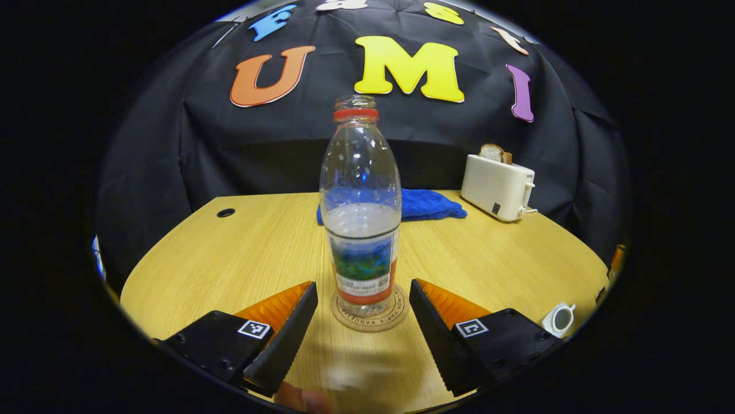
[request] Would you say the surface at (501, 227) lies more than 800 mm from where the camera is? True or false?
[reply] False
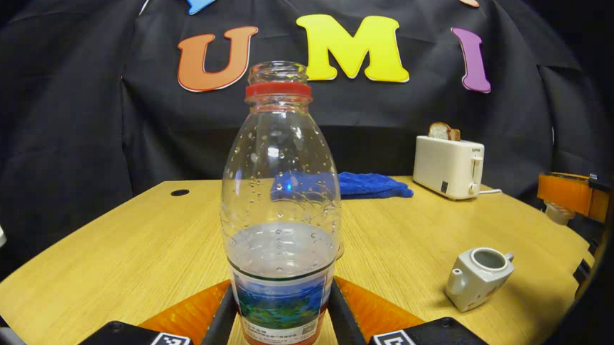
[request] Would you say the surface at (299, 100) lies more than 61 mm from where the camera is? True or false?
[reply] True
